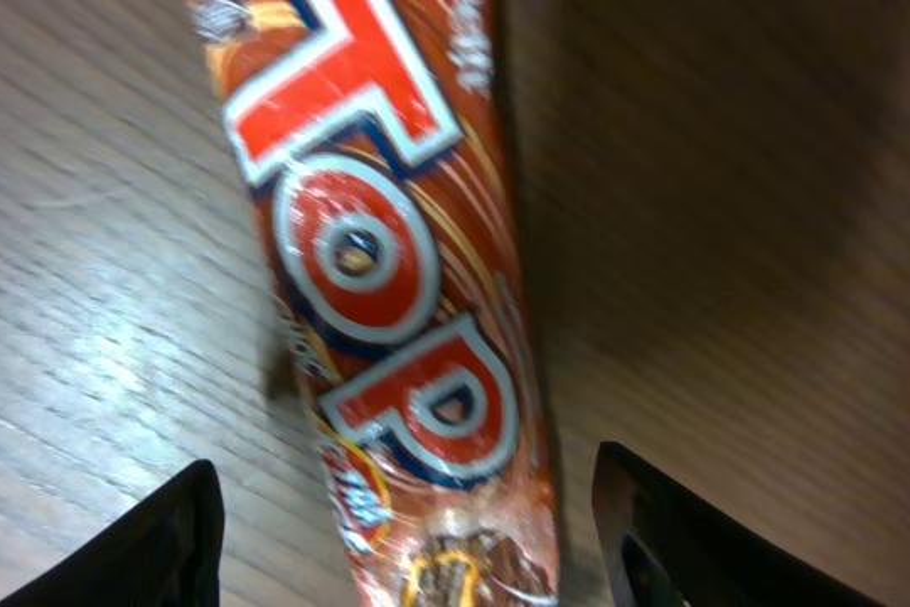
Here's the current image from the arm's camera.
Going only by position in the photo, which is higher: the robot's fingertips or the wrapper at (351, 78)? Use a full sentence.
In the photo, the wrapper at (351, 78) appears higher than the robot's fingertips.

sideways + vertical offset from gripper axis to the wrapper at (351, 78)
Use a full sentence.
The in-plane displacement from the gripper axis to the wrapper at (351, 78) amounts to 0.6 centimetres left and 6.8 centimetres up.

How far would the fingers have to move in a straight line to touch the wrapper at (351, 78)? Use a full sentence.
The gap from the gripper tips to the wrapper at (351, 78) is around 6.9 centimetres.

